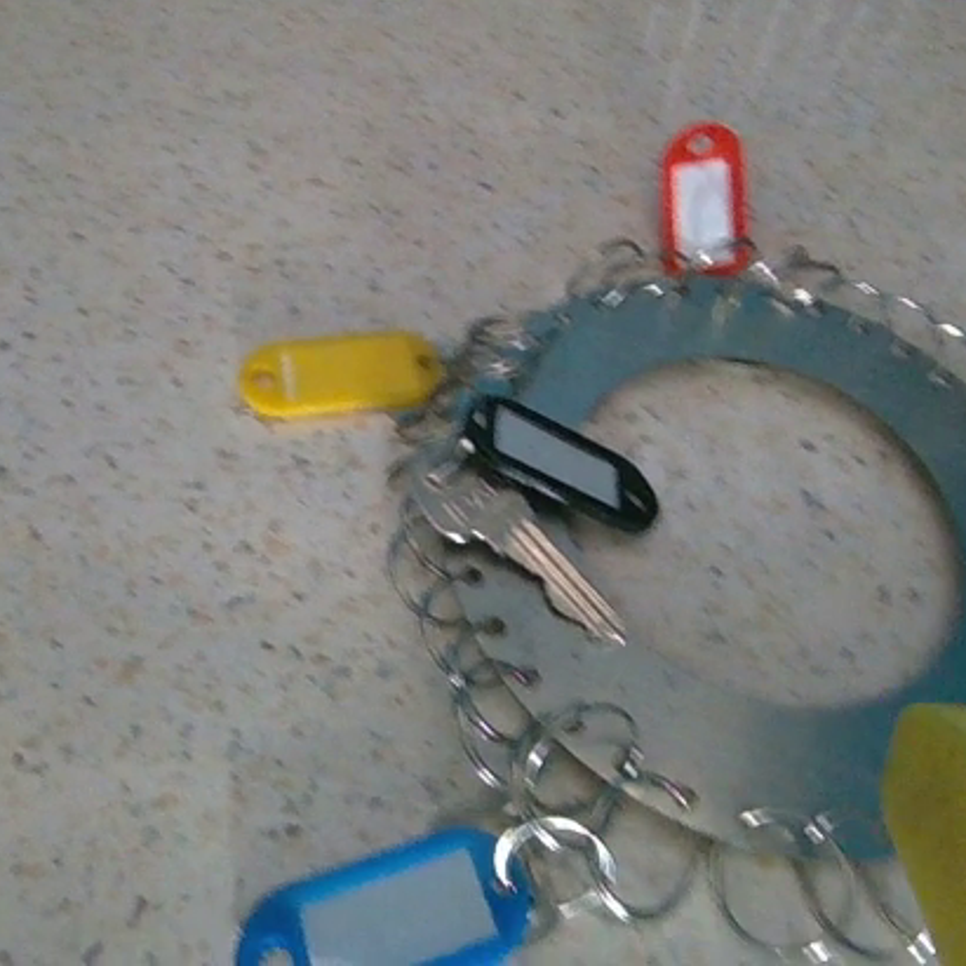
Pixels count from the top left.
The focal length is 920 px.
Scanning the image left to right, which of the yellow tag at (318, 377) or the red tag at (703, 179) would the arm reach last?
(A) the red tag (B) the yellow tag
A
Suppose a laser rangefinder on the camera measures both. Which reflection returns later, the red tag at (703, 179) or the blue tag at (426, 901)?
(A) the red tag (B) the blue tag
A
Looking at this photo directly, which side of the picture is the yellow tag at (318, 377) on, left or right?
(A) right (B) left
B
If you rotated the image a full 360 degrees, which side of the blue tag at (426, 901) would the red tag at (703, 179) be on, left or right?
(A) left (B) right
B
